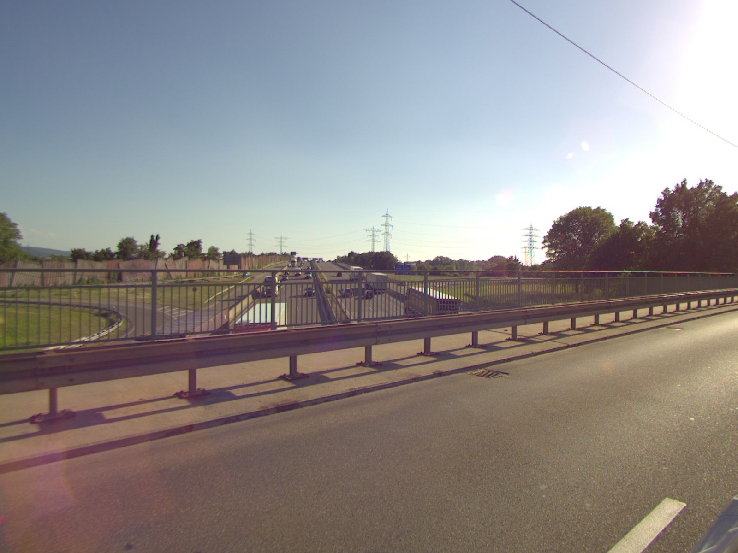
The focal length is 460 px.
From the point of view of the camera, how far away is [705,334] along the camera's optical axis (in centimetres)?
1053

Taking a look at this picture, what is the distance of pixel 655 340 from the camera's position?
989 centimetres

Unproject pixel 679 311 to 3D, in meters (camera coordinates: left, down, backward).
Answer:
(-10.71, 1.15, -15.42)

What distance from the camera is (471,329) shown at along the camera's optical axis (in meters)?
8.08

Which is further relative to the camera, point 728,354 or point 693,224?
point 693,224

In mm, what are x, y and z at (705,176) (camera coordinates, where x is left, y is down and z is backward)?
(-34487, -9856, -45601)

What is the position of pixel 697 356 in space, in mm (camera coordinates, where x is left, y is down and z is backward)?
(-5811, 1355, -7918)

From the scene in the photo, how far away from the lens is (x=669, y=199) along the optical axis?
46.0 m

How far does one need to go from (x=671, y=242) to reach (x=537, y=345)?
44205 millimetres

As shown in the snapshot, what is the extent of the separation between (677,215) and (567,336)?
45053mm

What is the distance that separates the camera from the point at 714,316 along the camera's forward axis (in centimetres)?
1476

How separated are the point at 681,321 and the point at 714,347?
17.5 feet

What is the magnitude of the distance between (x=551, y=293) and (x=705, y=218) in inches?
1563

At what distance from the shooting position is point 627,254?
7439 cm

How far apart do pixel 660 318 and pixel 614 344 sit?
5.29 m

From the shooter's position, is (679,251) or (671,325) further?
(679,251)

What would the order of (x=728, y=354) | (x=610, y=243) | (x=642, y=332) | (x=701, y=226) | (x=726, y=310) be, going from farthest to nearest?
(x=610, y=243) > (x=701, y=226) > (x=726, y=310) > (x=642, y=332) > (x=728, y=354)

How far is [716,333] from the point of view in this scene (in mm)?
10827

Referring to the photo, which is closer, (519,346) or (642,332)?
(519,346)

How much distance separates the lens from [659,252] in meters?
43.0

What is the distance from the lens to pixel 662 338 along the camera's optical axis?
10.2 m

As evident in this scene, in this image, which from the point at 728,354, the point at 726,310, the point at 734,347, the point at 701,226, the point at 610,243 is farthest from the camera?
the point at 610,243

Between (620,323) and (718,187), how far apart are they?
44.3m
